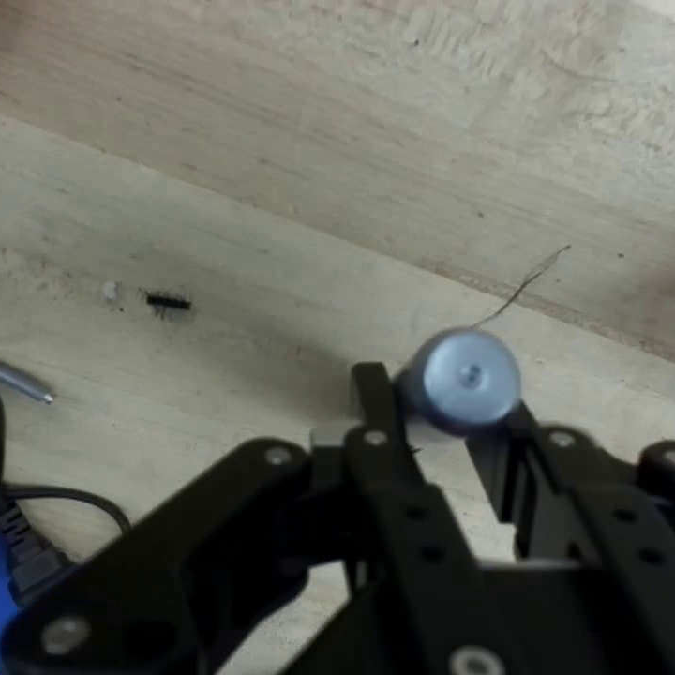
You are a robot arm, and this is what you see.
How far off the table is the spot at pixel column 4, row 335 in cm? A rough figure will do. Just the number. 0
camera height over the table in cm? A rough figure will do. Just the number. 20
